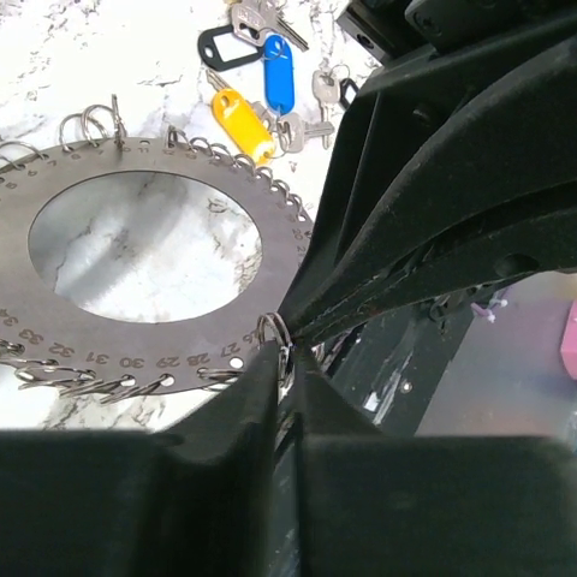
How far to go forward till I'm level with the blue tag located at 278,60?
~22.1 centimeters
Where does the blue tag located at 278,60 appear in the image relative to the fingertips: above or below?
above
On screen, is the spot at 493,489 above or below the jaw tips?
below
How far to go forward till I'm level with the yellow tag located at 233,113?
~17.3 centimeters
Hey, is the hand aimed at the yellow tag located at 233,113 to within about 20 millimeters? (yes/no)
no
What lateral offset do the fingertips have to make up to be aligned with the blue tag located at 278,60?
left by 1.2 centimeters
